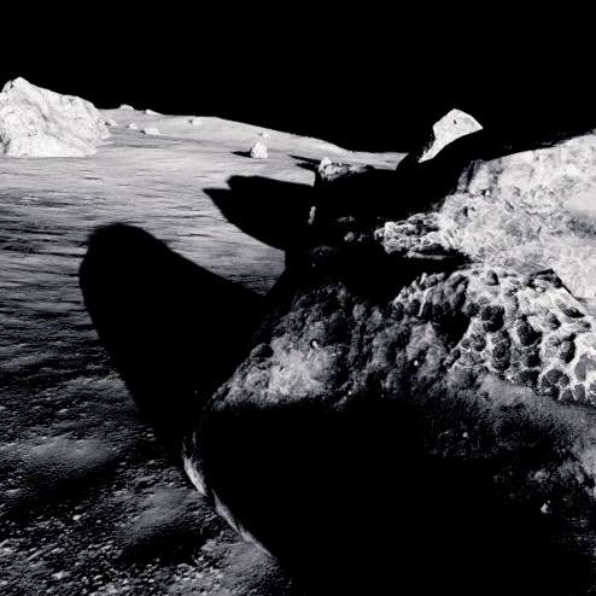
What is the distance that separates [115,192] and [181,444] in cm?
2820

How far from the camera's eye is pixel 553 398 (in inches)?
107

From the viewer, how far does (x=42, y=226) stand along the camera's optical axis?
17.5m

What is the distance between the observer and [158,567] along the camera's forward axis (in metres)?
3.05

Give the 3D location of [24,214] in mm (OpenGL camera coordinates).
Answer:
(-14325, 4427, -18882)

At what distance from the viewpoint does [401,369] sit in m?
3.23

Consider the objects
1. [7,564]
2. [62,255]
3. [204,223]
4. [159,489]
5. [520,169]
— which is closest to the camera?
[7,564]

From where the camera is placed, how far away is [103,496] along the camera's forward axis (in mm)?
3593

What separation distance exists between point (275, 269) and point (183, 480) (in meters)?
13.0

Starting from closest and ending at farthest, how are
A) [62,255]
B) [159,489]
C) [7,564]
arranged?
[7,564] → [159,489] → [62,255]

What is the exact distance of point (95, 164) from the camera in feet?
113

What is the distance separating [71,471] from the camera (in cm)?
382

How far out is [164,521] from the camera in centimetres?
345

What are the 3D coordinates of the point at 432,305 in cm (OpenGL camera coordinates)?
(113, -5, -340)

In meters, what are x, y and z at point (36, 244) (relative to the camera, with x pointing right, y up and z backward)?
(-10.48, 2.19, -14.59)

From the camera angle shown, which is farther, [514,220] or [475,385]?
[514,220]

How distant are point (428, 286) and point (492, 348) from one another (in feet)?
2.29

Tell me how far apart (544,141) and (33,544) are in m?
16.2

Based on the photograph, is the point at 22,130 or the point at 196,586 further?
the point at 22,130

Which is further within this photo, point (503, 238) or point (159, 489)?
point (503, 238)

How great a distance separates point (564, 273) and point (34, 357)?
13474 millimetres

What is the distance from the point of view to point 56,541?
3.10 m

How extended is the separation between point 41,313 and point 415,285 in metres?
8.25
